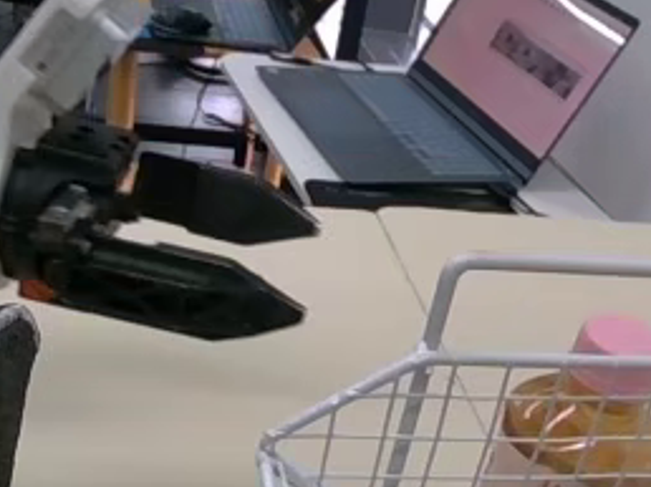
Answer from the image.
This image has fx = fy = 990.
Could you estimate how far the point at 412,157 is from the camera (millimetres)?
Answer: 1127 millimetres
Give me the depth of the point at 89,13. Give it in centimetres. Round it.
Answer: 32 centimetres
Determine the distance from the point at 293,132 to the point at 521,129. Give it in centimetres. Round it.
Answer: 27 centimetres
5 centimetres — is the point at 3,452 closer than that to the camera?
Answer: no
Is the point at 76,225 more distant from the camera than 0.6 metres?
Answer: no
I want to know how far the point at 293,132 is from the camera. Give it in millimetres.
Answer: 1135 millimetres
